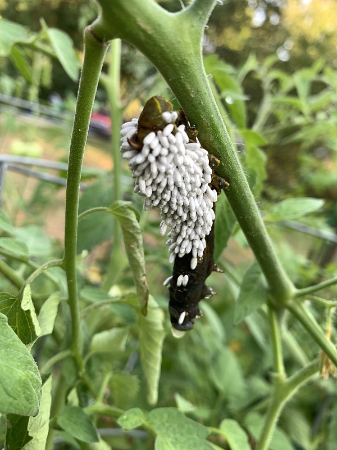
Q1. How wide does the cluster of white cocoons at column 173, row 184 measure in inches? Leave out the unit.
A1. 0.7

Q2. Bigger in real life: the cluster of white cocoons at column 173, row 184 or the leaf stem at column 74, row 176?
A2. leaf stem

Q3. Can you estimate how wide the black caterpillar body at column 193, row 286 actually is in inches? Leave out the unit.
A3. 0.5

